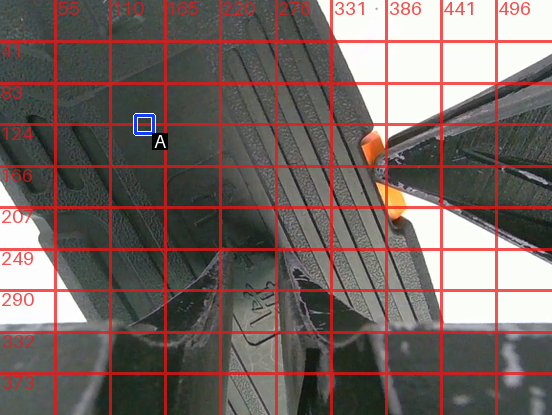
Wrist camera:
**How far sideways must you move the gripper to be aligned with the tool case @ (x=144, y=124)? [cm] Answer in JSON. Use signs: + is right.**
{"right_cm": -3.8}

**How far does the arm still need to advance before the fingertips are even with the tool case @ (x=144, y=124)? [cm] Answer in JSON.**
{"answer_cm": 2.4}

